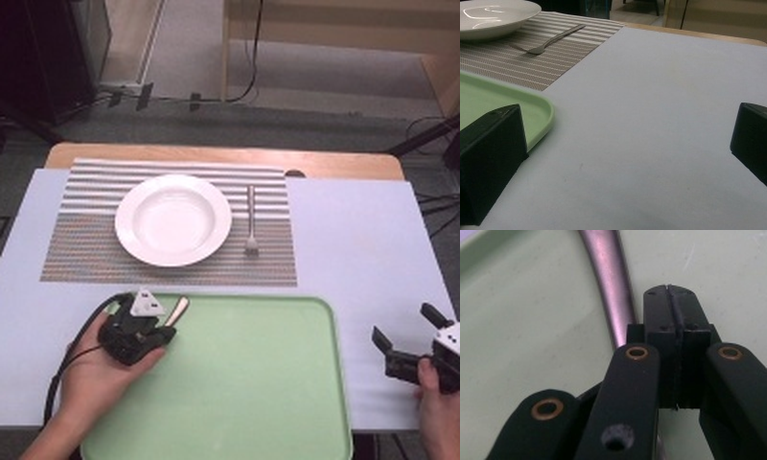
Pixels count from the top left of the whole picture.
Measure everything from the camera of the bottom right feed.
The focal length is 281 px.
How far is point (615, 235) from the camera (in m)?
0.120
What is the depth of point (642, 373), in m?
0.063
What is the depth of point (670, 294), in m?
0.095
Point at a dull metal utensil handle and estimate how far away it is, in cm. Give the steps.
Location: (603, 248)
Edge pixels: (593, 267), (624, 257)
Size in pixels = √((624 − 593)² + (267 − 257)²) = 33 px
Real size ≈ 1.3 cm
Distance from the camera = focal length × real size / size in pixels = 281 × 1.3 / 33 = 11.1 cm
